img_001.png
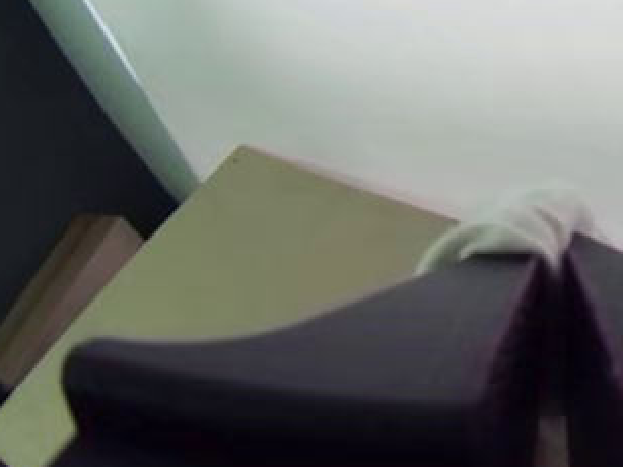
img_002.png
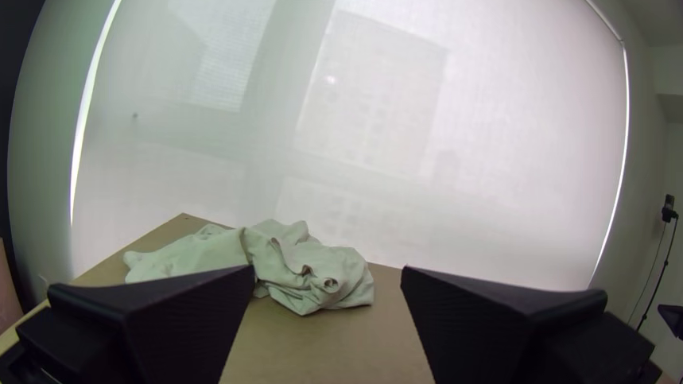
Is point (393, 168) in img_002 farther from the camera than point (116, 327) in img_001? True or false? False
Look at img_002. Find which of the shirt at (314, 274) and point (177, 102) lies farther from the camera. Point (177, 102)
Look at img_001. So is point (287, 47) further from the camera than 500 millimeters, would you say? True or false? True
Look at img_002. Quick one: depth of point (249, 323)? 277 millimeters
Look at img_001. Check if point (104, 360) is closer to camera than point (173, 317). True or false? True
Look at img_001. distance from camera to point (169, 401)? 45 millimeters
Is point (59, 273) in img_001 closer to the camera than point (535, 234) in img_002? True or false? False
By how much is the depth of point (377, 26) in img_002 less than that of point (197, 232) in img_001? 331 millimeters
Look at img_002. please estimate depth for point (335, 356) 263 millimeters
